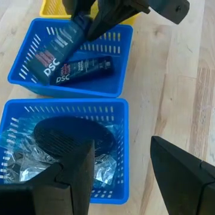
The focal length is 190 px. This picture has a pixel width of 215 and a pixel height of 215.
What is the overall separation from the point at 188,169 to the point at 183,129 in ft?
0.69

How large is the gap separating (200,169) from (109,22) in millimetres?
205

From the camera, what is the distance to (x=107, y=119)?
254mm

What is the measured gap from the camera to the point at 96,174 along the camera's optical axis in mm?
195

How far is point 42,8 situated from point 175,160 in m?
0.31

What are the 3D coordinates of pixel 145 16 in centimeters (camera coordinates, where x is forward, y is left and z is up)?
(34.9, -6.8, 16.2)

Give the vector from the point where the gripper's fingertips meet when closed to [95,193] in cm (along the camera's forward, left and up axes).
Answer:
(8.9, 2.1, -6.8)

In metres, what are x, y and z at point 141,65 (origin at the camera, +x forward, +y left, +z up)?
(0.310, -0.054, 0.067)

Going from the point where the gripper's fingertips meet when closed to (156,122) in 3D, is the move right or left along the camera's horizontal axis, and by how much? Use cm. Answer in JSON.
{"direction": "right", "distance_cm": 6.0}

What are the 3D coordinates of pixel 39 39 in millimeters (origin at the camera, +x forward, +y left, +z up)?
(301, 107, 107)

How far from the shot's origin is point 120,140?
0.748 feet

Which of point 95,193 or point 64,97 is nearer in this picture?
point 95,193

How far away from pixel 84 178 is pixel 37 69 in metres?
0.22

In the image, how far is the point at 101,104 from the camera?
0.23 m

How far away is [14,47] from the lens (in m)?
0.35

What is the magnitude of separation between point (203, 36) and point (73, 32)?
21.6 cm

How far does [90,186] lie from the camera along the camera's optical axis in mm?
88

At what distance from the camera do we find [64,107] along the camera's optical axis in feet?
0.79

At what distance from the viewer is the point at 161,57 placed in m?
0.31

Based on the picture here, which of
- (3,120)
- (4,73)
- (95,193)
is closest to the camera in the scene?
(95,193)

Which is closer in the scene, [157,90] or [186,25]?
[157,90]

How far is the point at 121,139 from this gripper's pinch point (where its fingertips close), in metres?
0.12

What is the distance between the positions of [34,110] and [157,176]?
19.7 centimetres

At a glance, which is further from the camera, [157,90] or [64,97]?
[157,90]

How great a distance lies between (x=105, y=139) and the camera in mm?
227

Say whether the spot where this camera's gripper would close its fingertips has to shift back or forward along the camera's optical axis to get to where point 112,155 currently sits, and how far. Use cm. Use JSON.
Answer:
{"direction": "forward", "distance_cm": 10.2}

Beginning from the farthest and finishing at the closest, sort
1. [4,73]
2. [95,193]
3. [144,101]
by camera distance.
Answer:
[4,73], [144,101], [95,193]
